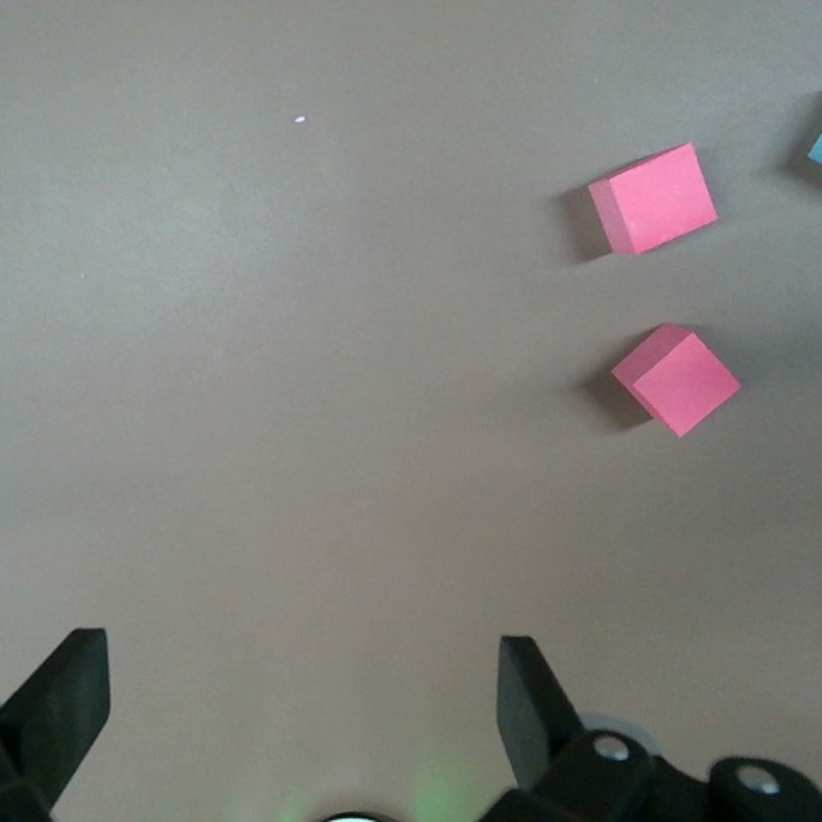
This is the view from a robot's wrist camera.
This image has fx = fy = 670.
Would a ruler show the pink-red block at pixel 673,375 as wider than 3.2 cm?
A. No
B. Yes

B

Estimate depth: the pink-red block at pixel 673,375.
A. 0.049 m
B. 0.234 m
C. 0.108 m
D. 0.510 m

D

